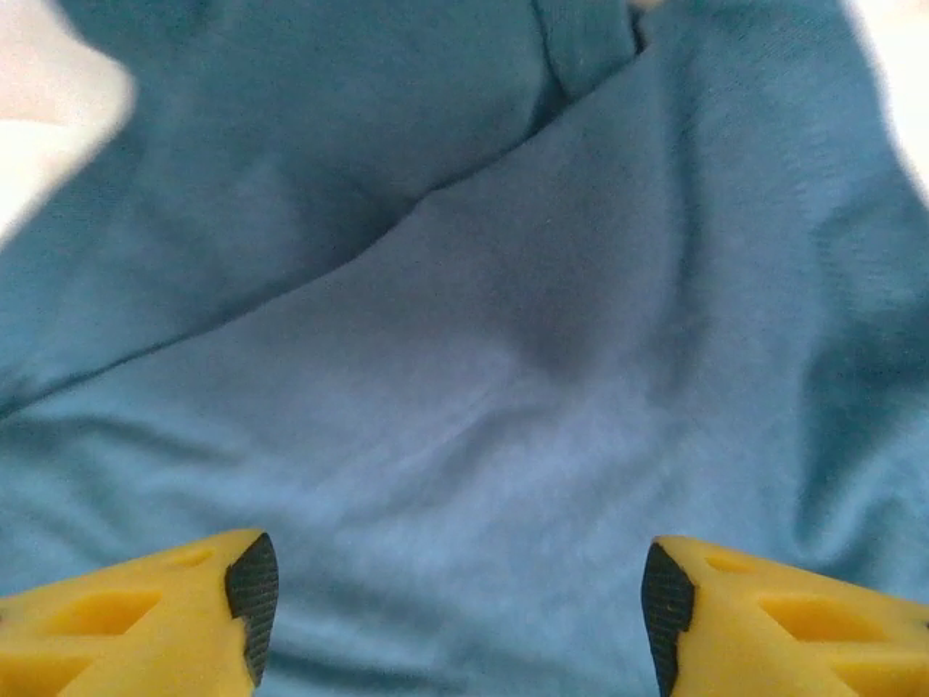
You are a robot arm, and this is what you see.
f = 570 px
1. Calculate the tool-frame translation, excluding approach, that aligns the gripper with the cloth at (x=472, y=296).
0.003 m right; 0.024 m up
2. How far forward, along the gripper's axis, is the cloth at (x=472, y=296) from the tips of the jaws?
0.058 m
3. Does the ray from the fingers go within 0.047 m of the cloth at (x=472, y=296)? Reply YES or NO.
YES
